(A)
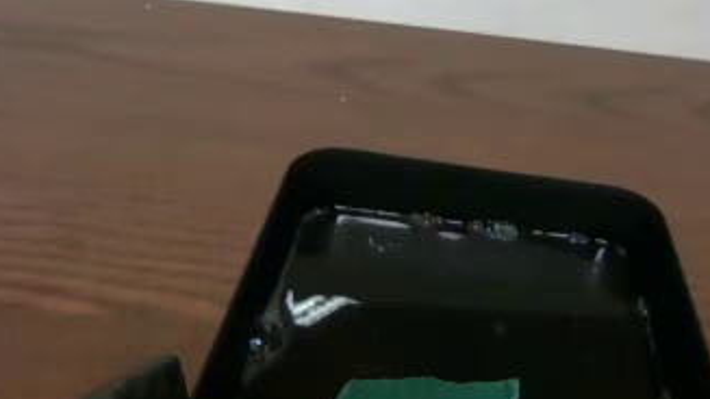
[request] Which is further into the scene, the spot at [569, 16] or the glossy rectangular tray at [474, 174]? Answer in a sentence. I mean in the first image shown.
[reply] Of the pair the spot at [569, 16] and the glossy rectangular tray at [474, 174], the one farther out is the spot at [569, 16].
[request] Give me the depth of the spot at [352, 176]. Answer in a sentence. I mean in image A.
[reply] The spot at [352, 176] appears at a camera distance of 348 millimeters.
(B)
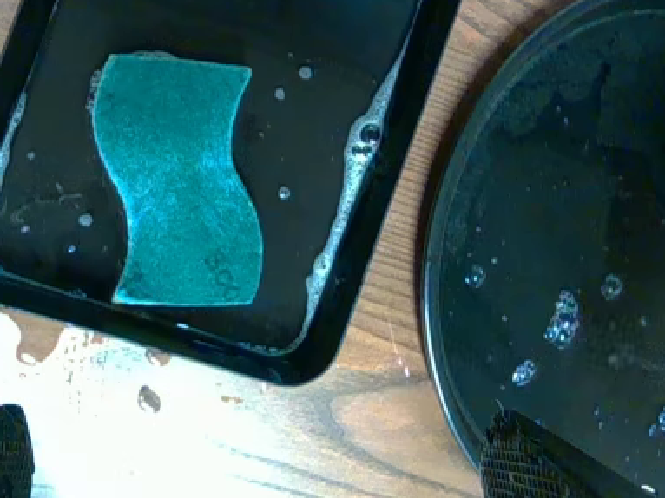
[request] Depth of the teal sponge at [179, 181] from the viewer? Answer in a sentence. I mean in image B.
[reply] Along the camera's viewing axis, the teal sponge at [179, 181] is 271 millimeters out.
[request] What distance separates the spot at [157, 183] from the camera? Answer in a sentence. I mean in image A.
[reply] The distance from the camera to the spot at [157, 183] comes out to 391 millimeters.
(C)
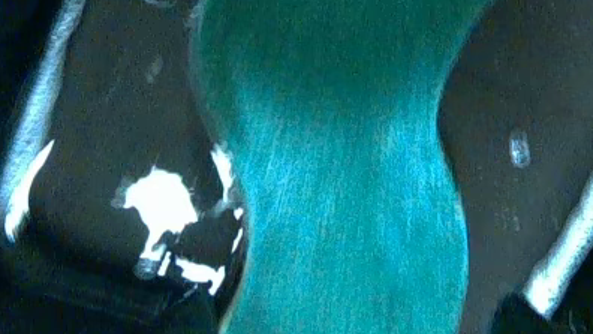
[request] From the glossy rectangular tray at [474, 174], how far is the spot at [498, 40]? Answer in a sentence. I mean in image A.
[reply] Measured point to point, the glossy rectangular tray at [474, 174] and the spot at [498, 40] are 264 millimeters apart.
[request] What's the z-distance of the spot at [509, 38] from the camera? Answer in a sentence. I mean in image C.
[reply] The spot at [509, 38] lies at roughly 139 millimeters from the camera.
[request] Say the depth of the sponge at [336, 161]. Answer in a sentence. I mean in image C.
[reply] The sponge at [336, 161] has a depth from the camera of 136 millimeters.
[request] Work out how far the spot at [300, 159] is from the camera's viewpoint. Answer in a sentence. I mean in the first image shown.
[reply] From where the picture was taken, the spot at [300, 159] is about 340 millimeters away.
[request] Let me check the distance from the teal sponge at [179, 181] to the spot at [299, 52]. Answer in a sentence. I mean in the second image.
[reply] Taking depth into account, the teal sponge at [179, 181] and the spot at [299, 52] are 93 millimeters apart.
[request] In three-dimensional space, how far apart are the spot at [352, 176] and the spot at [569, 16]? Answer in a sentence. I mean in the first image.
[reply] The vector from the spot at [352, 176] to the spot at [569, 16] has a length of 308 millimeters.
